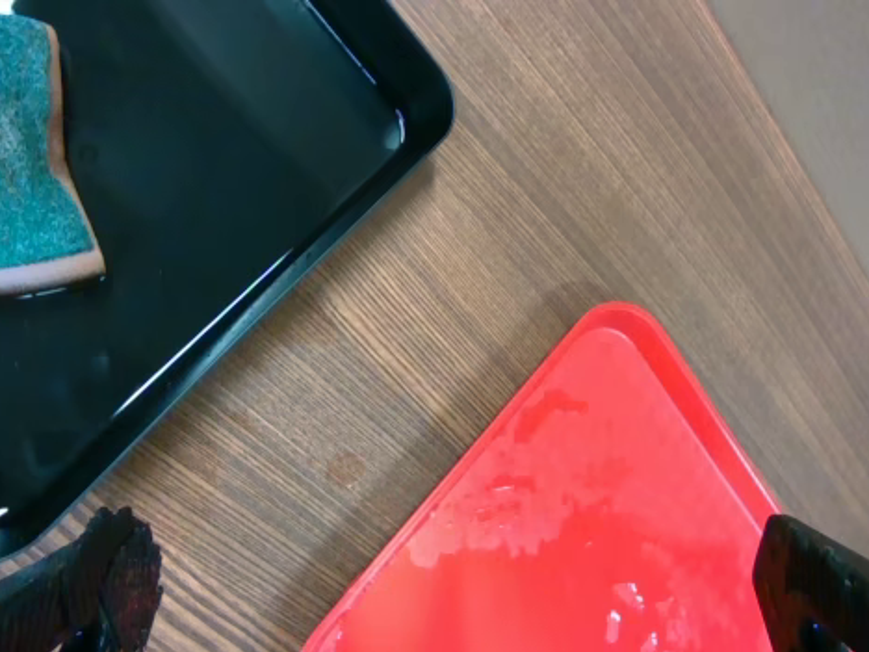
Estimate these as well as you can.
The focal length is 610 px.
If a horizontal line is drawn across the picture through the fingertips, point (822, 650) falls below it.
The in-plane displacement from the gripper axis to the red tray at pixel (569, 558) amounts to 65 millimetres right and 194 millimetres down.
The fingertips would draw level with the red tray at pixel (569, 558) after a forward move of 184 millimetres.
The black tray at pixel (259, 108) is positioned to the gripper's left.
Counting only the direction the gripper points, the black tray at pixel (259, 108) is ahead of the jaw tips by 224 millimetres.
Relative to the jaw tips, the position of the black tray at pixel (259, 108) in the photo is higher.
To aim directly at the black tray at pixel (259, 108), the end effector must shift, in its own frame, up.
